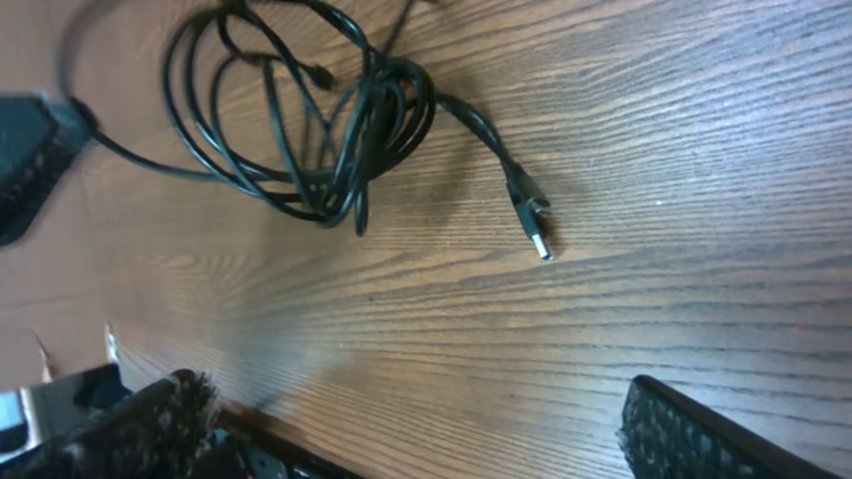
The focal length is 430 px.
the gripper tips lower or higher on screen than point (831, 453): higher
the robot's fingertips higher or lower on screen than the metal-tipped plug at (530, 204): lower
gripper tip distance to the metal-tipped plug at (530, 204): 16 centimeters
